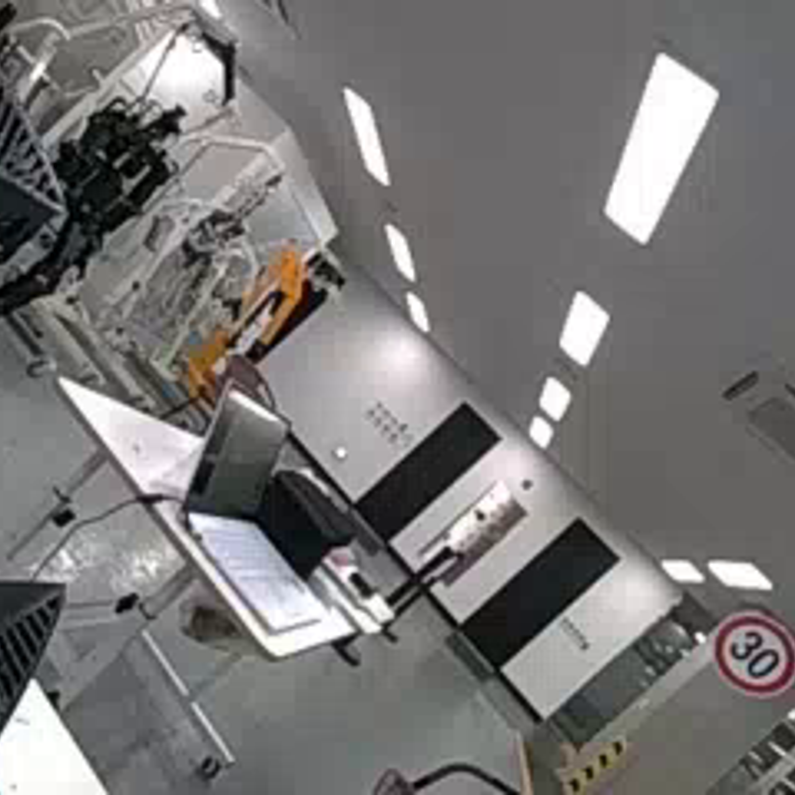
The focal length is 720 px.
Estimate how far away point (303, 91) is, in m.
6.28
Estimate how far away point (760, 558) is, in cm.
579.9
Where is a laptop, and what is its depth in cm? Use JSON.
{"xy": [246, 438], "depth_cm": 132.2}
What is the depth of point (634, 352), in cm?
480.0
